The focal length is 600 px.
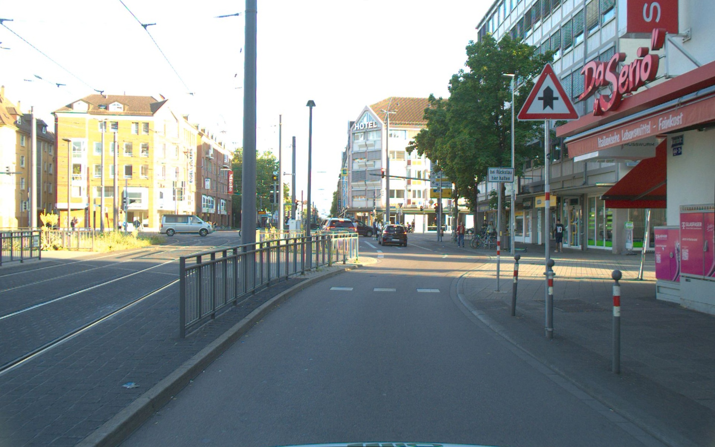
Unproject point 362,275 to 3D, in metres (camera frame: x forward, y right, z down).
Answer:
(17.34, -0.02, 1.53)

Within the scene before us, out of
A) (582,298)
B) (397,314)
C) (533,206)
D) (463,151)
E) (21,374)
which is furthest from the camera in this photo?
(533,206)

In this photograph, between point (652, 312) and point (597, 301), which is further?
point (597, 301)

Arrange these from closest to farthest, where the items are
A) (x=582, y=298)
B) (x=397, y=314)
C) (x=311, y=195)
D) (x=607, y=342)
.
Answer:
(x=607, y=342), (x=397, y=314), (x=582, y=298), (x=311, y=195)

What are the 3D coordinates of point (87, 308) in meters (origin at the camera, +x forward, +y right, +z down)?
(9.98, -4.58, 1.40)

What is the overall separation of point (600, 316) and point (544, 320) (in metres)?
1.56

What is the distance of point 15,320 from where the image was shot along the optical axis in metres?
8.95

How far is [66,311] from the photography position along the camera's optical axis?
9714mm

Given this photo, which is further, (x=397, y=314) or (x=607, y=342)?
(x=397, y=314)

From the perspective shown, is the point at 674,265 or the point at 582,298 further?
the point at 582,298

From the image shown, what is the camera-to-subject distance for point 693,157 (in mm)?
11294

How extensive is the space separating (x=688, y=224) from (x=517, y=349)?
5.00m

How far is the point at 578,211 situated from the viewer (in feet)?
113

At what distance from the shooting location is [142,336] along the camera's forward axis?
297 inches

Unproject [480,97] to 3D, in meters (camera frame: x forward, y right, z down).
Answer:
(35.15, 6.83, -6.85)

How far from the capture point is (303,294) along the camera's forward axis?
12.9 m

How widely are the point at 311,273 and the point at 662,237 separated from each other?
8706 millimetres

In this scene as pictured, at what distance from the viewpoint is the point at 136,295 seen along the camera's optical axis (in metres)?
11.8

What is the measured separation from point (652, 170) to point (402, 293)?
21.3 ft

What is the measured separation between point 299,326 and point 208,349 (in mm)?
2348

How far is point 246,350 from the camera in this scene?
23.7ft

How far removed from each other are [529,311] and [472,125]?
2513 centimetres

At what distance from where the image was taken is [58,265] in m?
19.7
